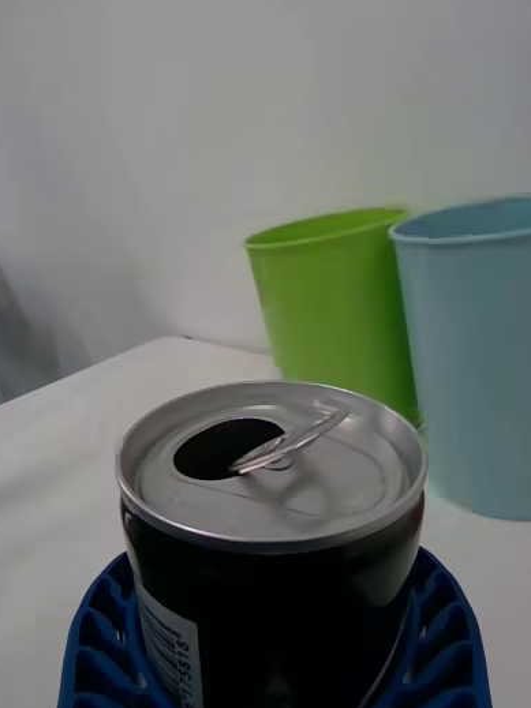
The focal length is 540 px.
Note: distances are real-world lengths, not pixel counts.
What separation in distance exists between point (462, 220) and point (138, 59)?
0.593 metres

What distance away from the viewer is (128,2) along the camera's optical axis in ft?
2.541

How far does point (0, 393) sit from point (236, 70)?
9.019 ft

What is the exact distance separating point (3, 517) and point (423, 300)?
1.581 ft

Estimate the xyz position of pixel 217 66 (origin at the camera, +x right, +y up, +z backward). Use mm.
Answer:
(-61, 369, -695)

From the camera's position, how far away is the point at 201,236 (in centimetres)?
87.0

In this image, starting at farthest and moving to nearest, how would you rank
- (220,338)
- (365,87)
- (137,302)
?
1. (137,302)
2. (220,338)
3. (365,87)

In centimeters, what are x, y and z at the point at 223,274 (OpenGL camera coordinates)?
(-6.8, 12.7, -86.9)

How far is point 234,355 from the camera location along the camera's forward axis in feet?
2.929

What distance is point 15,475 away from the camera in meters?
0.652

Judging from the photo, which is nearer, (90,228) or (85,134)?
(85,134)

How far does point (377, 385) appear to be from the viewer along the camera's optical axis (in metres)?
0.504

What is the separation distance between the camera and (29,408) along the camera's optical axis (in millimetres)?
862

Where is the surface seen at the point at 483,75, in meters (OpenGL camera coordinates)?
(0.188, 0.240, -0.464)

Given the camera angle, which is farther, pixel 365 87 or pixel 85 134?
pixel 85 134

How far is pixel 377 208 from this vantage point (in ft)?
1.875

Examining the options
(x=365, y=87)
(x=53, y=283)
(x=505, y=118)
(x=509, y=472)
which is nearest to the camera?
(x=509, y=472)

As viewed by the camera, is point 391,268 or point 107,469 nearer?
point 391,268

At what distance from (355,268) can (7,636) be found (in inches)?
15.91

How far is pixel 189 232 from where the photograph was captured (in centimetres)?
89.4

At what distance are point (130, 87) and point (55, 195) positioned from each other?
480 millimetres

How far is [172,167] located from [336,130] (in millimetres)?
344

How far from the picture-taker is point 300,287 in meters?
0.476
